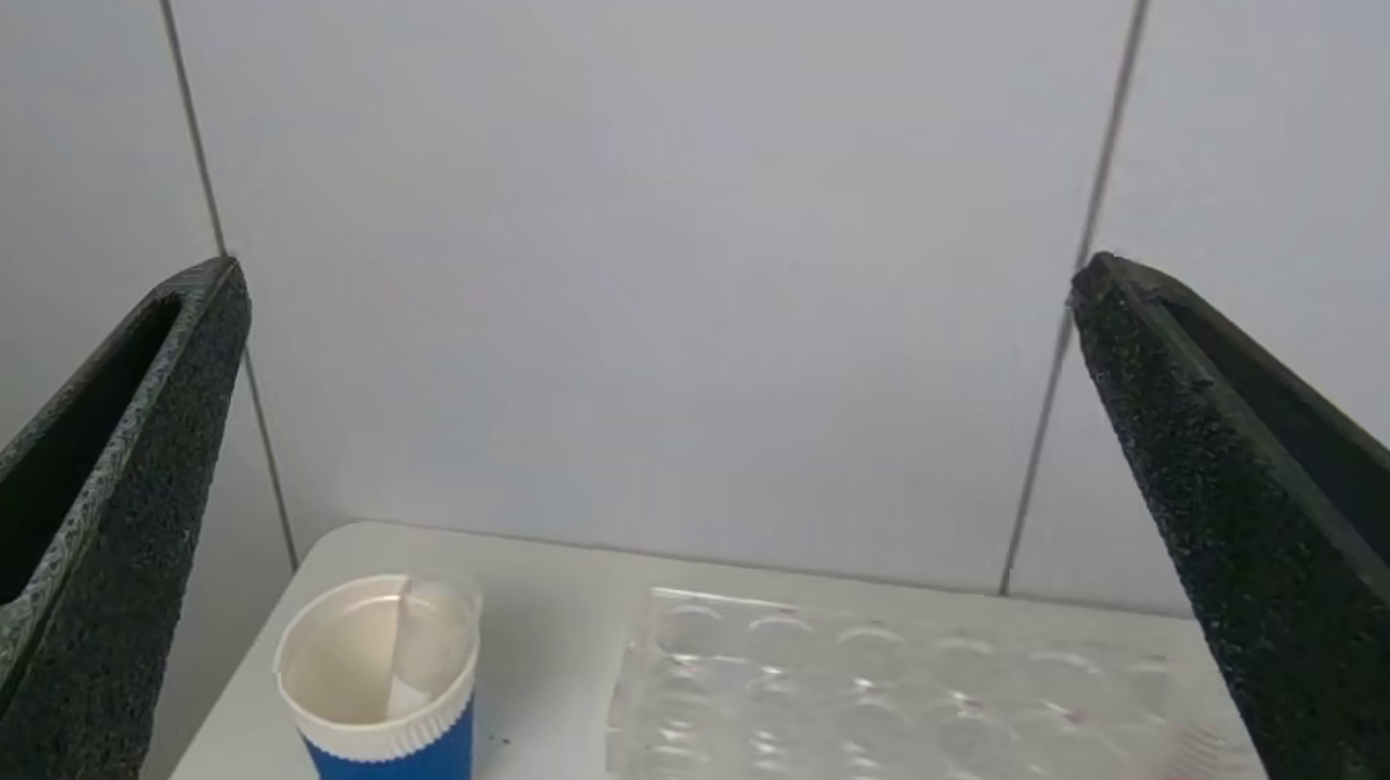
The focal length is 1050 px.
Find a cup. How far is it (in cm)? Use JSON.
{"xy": [387, 758], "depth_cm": 39.3}
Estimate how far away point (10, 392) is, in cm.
65.5
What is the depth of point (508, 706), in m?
0.510
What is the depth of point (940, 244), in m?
0.454
